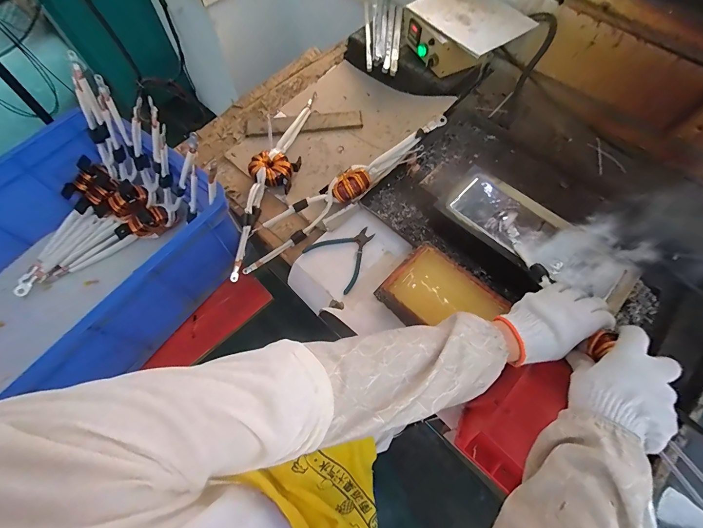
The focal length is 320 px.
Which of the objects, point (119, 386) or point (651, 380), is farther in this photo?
point (651, 380)

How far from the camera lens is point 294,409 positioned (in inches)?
9.65

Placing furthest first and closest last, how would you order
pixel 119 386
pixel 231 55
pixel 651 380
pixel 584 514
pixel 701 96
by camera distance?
1. pixel 231 55
2. pixel 701 96
3. pixel 651 380
4. pixel 584 514
5. pixel 119 386

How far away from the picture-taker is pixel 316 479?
46.2 cm

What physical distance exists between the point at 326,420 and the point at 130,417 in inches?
5.65

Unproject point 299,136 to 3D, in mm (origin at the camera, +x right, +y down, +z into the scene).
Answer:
(-135, -327, 833)

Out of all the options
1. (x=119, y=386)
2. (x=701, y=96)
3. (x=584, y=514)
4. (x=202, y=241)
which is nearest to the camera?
(x=119, y=386)

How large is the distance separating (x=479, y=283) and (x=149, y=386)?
1.658ft

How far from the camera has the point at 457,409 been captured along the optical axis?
0.53 metres

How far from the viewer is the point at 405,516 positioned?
3.689 ft

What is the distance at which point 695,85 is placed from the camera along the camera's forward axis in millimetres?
678

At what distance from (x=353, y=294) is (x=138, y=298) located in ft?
1.21

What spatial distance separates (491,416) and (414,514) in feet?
3.10

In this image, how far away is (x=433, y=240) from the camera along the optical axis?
671 mm

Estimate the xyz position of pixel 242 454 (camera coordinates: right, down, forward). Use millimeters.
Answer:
(-78, 137, 232)

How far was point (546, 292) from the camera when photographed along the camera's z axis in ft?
1.45

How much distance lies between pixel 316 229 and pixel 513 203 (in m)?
0.40

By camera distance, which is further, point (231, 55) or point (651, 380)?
point (231, 55)

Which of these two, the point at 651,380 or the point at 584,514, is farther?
the point at 651,380

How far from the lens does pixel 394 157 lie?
0.73m

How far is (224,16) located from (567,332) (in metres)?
1.47

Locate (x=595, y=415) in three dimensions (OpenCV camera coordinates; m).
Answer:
(0.227, 0.141, 0.302)

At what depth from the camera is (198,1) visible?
1105mm
